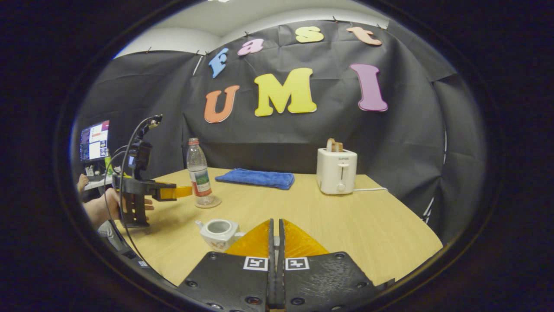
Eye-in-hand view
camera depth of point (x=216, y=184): 57.4 cm.
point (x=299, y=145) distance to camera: 69.3 cm.
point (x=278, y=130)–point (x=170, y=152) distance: 96.4 cm.
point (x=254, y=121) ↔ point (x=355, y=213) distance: 72.7 cm.
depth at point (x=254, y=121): 78.5 cm.
